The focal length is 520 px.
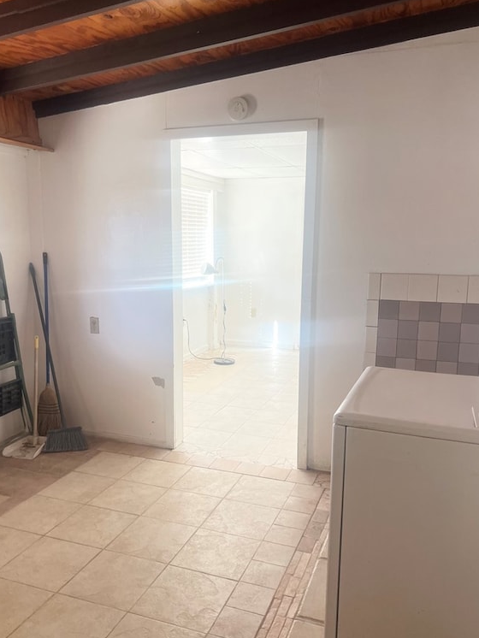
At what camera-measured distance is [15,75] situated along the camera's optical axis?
2.92m

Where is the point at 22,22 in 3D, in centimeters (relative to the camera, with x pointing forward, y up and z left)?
(214, 123, 90)

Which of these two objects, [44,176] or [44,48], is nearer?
[44,48]

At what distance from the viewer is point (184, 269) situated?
19.3 ft

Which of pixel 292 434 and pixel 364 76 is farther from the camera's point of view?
pixel 292 434

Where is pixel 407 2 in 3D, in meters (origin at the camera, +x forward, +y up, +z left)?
(2.43, 1.48, -0.79)

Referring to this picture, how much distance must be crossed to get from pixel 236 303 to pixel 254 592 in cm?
483

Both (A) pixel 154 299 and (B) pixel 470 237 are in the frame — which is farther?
(A) pixel 154 299

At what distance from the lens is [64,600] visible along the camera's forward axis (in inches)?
83.9

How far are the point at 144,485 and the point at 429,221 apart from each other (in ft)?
7.39

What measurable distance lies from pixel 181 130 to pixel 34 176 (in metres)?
1.19

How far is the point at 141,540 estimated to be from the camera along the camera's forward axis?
254cm

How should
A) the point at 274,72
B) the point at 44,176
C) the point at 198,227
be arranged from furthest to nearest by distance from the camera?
1. the point at 198,227
2. the point at 44,176
3. the point at 274,72

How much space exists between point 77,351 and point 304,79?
7.83 feet

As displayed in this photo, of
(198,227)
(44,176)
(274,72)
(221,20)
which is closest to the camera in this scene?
(221,20)

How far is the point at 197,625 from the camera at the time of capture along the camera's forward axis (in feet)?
6.55

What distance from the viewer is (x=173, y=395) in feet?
11.7

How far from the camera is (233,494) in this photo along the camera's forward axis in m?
2.99

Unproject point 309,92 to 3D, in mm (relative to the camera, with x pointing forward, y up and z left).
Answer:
(2972, 1301, -401)

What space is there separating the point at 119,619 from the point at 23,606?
412mm

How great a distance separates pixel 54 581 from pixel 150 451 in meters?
1.38

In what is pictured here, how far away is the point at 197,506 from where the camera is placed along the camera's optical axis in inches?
113

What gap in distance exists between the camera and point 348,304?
10.1 ft
